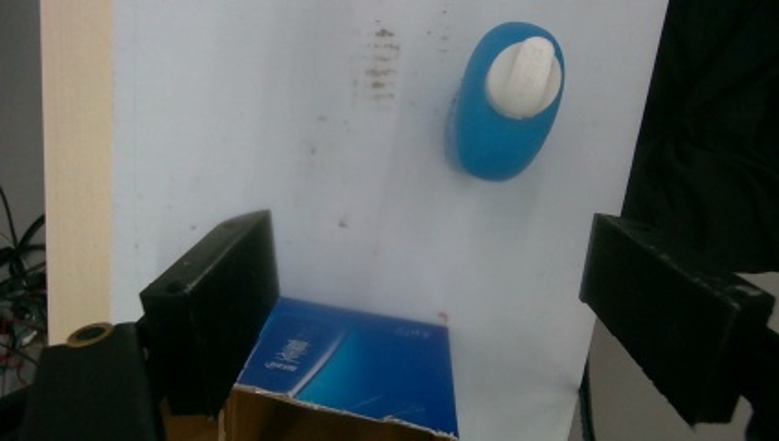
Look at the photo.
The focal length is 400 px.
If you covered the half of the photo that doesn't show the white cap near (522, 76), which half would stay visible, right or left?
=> Right.
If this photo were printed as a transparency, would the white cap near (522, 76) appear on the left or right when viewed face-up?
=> Right.
